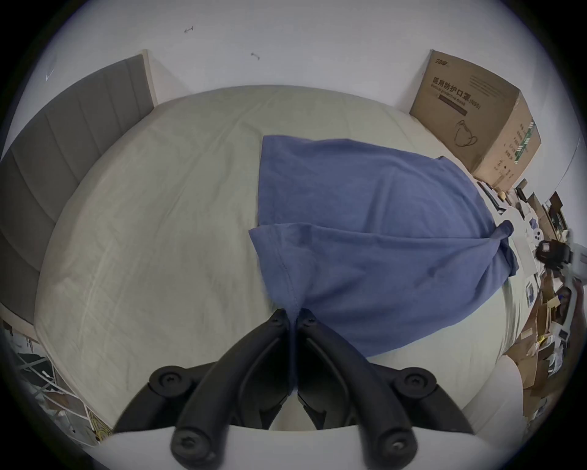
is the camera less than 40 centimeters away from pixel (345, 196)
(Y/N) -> Y.
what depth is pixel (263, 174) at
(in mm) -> 249 millimeters.
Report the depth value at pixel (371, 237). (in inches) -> 7.6 inches.
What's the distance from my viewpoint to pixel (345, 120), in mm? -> 419 millimeters.
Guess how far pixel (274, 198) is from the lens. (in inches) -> 8.9 inches.
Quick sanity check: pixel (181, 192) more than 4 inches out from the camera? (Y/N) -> Y.
